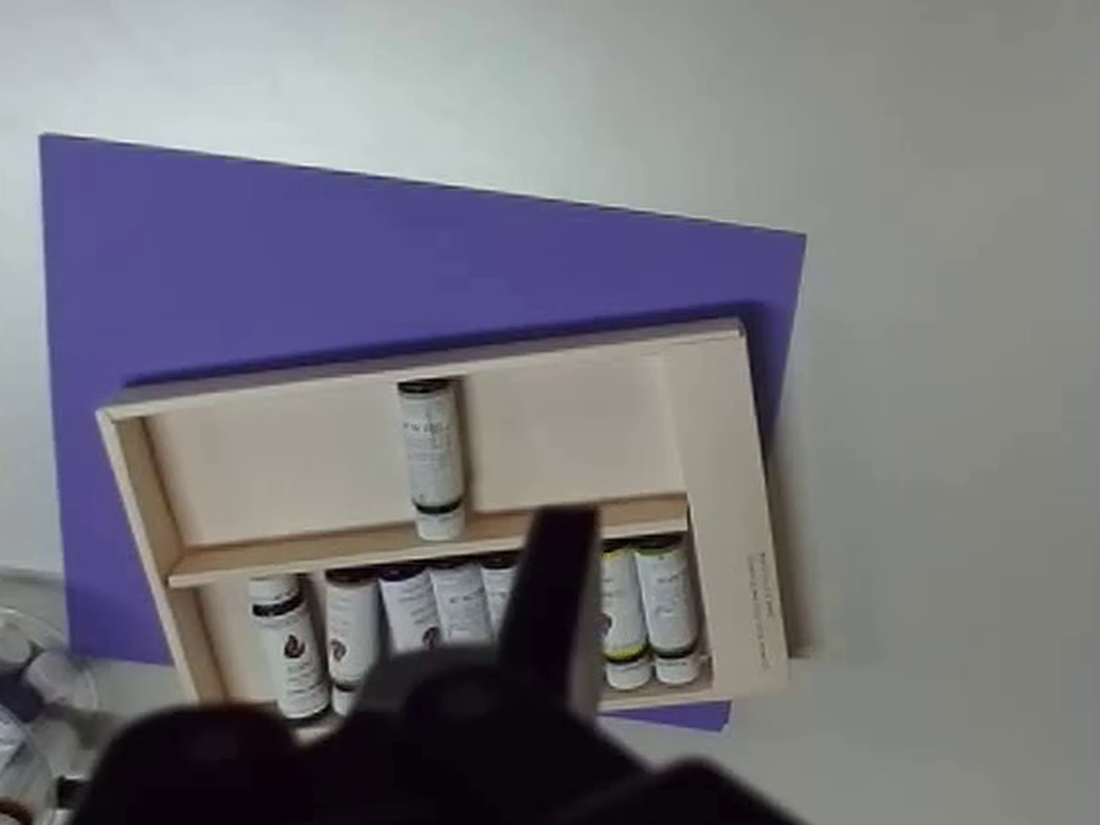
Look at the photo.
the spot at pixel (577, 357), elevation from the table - 1.7cm
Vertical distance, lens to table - 60.2cm
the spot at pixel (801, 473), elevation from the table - 0.0cm
